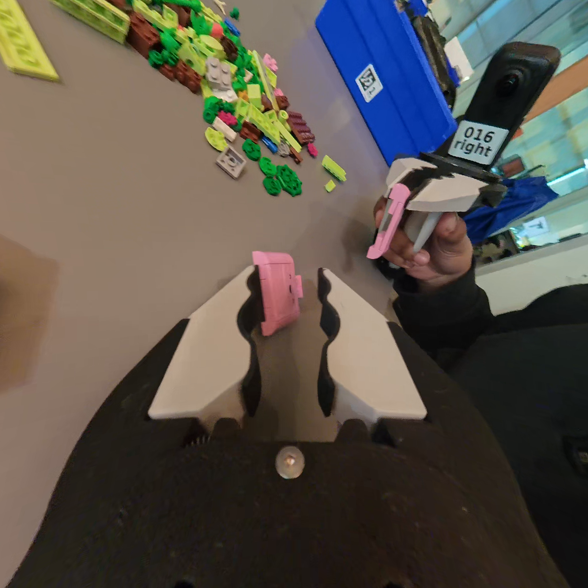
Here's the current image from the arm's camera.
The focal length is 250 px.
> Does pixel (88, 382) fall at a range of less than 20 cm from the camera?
Yes
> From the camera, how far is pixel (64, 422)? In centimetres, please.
8.6 cm
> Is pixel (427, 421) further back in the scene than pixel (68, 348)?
No
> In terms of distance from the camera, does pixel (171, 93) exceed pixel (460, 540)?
Yes
